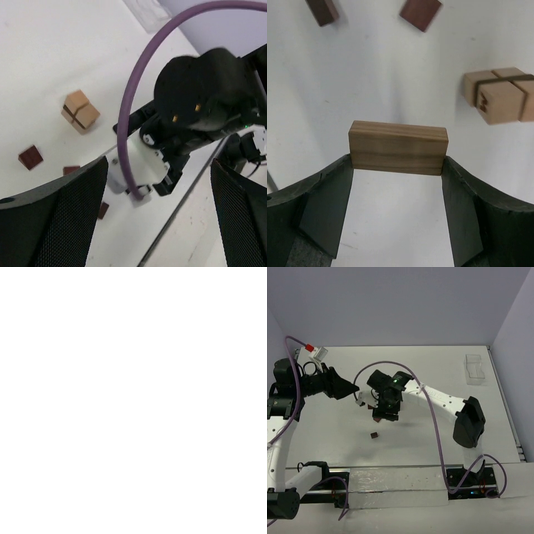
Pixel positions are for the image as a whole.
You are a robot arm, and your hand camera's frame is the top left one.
sideways move to the dark block at pixel (30, 157) - 23.4 cm to the left
forward gap from the fingertips along the approach axis to the dark block at pixel (30, 157) - 12.6 cm
